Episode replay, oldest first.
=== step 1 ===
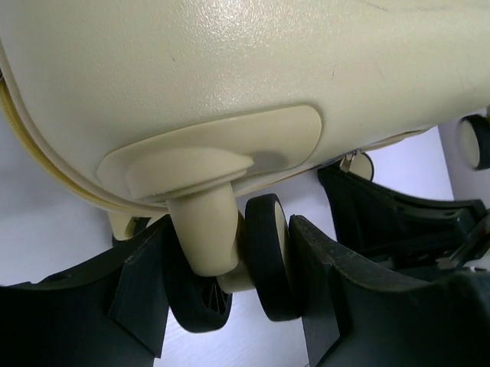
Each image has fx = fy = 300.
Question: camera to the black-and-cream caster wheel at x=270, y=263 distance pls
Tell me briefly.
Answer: About 4.3 inches from the camera.

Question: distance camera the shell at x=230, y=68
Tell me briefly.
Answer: Somewhere near 3.2 inches.

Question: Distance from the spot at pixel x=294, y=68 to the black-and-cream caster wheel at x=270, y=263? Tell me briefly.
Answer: My estimate is 2.6 inches.

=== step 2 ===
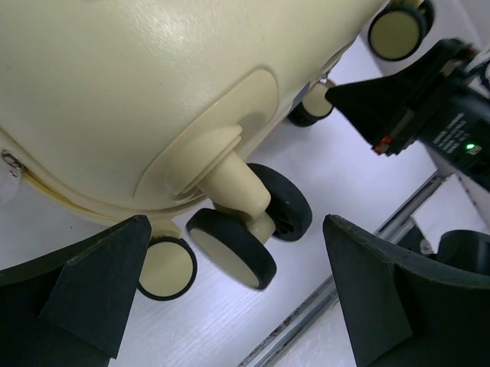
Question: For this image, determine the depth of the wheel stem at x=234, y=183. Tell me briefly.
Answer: 5.7 inches or so.

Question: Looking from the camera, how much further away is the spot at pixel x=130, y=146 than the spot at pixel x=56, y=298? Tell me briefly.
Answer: 1.8 inches farther.

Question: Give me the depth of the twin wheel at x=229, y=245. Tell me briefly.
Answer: 5.6 inches.

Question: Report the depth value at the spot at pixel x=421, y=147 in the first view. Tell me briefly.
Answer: Approximately 20.5 inches.

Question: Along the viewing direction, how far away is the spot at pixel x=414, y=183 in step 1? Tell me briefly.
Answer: Roughly 19.8 inches.

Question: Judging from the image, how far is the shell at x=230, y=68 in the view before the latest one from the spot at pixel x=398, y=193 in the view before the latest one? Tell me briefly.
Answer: Roughly 7.8 inches.

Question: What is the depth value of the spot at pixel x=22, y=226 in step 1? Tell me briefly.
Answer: Roughly 9.0 inches.

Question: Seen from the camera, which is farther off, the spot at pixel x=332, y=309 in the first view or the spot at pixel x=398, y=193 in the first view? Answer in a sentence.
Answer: The spot at pixel x=398, y=193 in the first view is deeper.

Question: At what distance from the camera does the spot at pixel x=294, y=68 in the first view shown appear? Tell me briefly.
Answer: 3.5 inches.

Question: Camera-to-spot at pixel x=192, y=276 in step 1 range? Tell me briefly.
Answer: Close to 4.6 inches.

